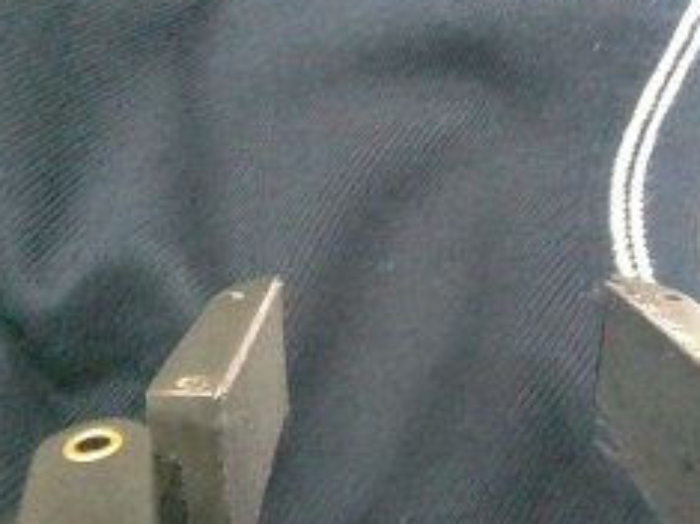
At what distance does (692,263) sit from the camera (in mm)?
139

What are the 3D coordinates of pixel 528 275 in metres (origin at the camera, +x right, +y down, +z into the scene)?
(0.042, 0.003, 0.149)

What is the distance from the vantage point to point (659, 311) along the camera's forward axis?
86 mm

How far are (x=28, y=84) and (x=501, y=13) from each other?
127mm

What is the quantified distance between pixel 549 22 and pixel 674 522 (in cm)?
14.3

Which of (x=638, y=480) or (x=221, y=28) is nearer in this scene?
(x=638, y=480)

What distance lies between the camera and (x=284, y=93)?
0.179m

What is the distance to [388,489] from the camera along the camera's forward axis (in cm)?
13.1

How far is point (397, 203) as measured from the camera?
6.35 inches

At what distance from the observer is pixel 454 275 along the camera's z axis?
6.00 inches

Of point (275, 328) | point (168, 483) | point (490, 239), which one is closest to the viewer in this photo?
point (168, 483)

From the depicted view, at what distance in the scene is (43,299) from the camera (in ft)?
0.470

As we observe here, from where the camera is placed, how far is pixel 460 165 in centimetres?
16.6

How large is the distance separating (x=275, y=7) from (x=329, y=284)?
9.2 centimetres

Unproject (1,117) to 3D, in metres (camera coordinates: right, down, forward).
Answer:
(-0.086, -0.036, 0.165)

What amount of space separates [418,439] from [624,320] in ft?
0.193

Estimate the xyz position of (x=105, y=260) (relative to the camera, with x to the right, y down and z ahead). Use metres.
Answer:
(-0.054, 0.000, 0.146)

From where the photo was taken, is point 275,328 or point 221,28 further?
point 221,28

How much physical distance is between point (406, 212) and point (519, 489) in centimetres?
7.0

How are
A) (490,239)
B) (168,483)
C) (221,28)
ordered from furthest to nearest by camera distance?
(221,28) → (490,239) → (168,483)

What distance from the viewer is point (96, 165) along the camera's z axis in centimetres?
16.8
